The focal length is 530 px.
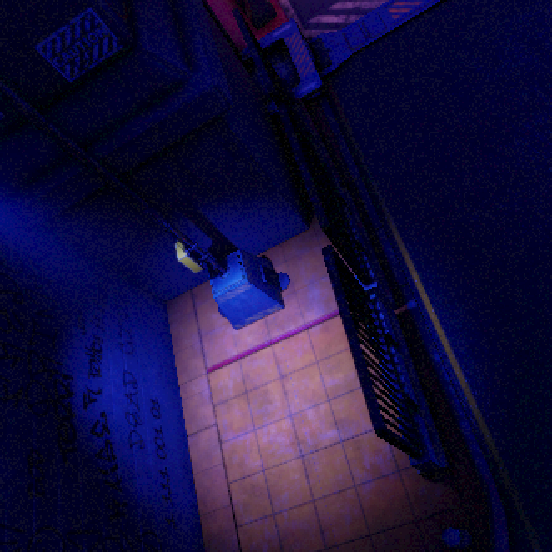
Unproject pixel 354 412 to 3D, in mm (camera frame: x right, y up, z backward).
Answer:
(1232, -2190, -8333)

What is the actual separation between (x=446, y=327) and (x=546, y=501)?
2.80 meters

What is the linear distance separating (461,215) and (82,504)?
733cm

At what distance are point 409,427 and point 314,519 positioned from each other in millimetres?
2341

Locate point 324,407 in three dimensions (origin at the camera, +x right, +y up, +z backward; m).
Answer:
(0.78, -2.17, -8.59)

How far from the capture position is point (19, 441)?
619 centimetres

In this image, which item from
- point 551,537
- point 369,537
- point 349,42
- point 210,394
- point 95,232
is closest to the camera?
point 551,537

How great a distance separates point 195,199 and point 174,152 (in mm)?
1067

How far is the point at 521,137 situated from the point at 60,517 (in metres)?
9.14

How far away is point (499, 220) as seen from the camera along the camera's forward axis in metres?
8.87

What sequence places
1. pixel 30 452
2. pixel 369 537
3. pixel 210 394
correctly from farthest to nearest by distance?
pixel 210 394 > pixel 369 537 > pixel 30 452

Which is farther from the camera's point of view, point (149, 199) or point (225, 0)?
point (225, 0)

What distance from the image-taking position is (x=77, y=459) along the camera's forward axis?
22.6ft

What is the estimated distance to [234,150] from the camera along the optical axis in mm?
8273

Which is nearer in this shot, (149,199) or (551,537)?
(551,537)

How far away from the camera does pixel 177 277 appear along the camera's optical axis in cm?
1054

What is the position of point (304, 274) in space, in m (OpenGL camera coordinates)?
(0.51, 0.00, -9.88)

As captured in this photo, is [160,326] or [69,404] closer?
[69,404]

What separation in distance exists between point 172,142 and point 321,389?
4.49 m

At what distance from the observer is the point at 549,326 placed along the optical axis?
7.82 m

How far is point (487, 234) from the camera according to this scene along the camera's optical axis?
29.1ft

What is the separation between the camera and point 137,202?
294 inches

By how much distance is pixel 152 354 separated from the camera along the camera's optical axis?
973cm
